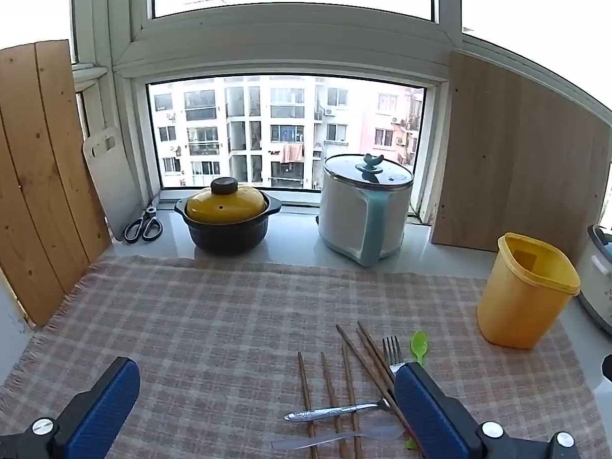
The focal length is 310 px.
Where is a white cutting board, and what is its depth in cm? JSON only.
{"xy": [105, 155], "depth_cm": 54.9}
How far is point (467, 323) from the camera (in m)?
0.408
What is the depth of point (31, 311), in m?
0.395
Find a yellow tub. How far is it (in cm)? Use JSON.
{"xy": [526, 312], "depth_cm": 31.1}
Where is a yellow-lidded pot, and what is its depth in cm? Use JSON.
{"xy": [225, 203], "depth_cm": 52.2}
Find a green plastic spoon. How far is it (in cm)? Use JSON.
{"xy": [419, 339], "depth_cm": 38.7}
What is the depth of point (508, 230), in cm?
53.1
